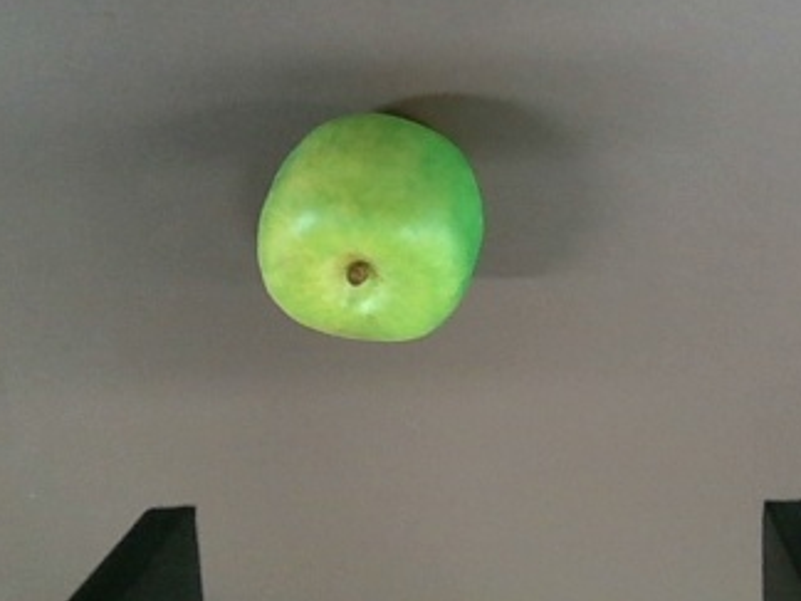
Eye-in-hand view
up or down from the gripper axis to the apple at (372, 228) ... up
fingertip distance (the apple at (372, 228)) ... 161 mm
